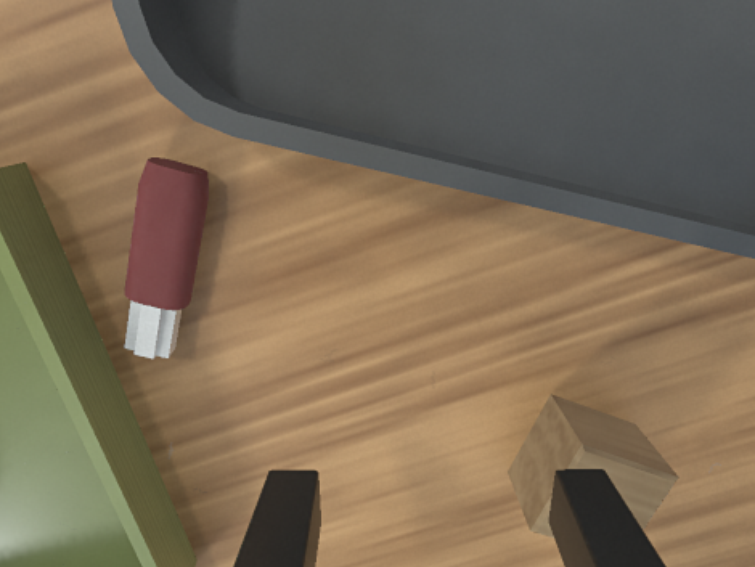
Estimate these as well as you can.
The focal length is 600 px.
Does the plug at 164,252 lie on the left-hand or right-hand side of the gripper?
left
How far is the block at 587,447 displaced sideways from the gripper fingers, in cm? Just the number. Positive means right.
+4.3
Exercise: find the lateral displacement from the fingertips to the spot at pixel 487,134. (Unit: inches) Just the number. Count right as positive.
+0.6
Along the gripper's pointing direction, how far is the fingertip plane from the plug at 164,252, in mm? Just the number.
51
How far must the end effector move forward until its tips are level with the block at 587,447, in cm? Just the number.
3.7
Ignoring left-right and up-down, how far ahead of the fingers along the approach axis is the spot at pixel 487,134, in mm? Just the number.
64
